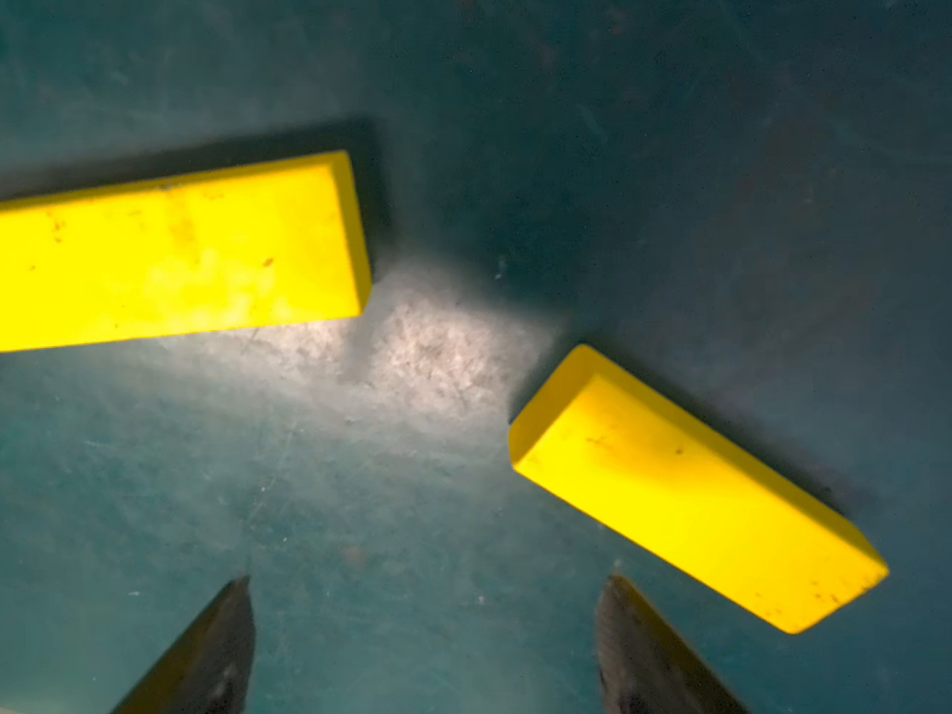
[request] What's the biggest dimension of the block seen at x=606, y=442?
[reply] 93 mm
